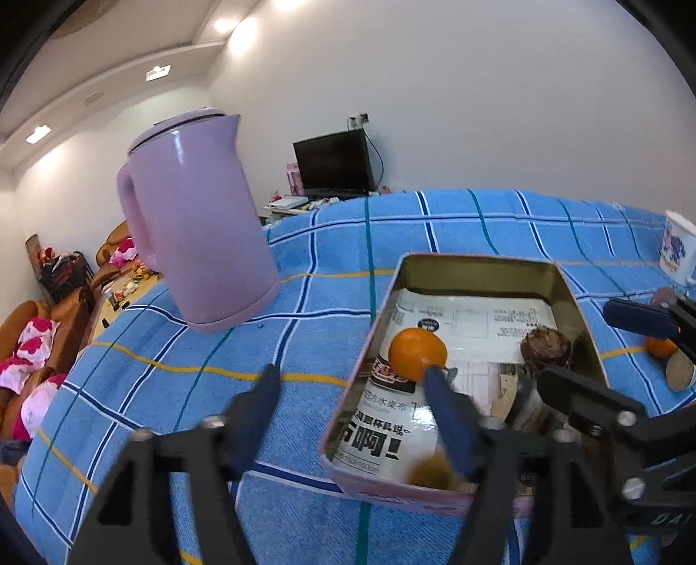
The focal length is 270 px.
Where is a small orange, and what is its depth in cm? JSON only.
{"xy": [414, 348], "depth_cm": 16.3}
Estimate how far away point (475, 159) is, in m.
1.184
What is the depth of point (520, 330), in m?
0.195
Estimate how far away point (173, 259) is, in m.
0.226
